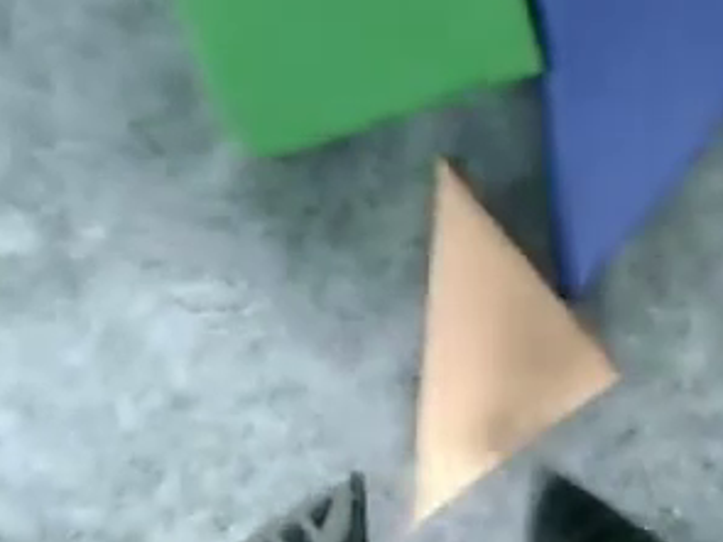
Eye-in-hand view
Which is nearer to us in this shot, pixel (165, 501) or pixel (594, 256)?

In the depth comparison of pixel (165, 501) and pixel (594, 256), the closer one is pixel (594, 256).

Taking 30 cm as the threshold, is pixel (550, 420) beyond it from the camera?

No

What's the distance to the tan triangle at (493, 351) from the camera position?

The range from the camera to the tan triangle at (493, 351) is 14.4 cm.

